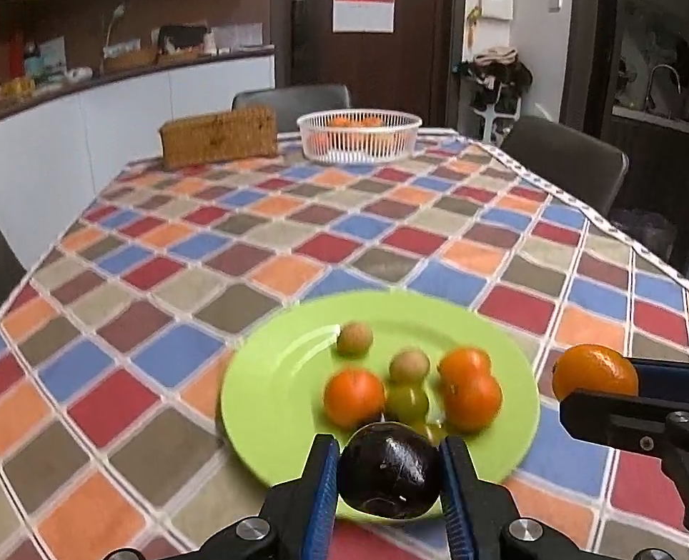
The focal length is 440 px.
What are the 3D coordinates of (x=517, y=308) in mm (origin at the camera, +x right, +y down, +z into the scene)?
(166, 25, 399)

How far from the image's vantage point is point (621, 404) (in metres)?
0.12

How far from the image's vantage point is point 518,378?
28.9 centimetres

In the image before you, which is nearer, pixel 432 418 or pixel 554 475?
pixel 554 475

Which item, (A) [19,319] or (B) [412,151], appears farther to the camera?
(B) [412,151]

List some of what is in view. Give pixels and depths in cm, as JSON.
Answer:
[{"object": "checked tablecloth", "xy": [122, 351], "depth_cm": 36.0}, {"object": "dark plum", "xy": [390, 478], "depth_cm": 10.0}, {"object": "green plate", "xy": [265, 394], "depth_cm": 29.1}]

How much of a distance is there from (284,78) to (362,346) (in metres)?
2.00

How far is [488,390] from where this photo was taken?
25.2cm

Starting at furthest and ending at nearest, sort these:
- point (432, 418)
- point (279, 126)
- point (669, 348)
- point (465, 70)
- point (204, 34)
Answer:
point (465, 70) > point (204, 34) > point (279, 126) > point (669, 348) > point (432, 418)

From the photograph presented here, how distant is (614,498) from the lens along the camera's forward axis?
0.21m

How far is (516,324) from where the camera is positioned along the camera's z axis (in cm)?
37.6

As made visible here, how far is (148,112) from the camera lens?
1.71 metres

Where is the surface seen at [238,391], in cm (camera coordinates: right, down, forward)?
(-7.3, 7.4, 28.7)

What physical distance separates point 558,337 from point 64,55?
2.40 metres

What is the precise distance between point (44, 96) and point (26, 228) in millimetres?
540

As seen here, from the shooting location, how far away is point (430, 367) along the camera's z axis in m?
0.30

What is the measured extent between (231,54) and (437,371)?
1832 millimetres

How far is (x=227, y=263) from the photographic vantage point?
493mm
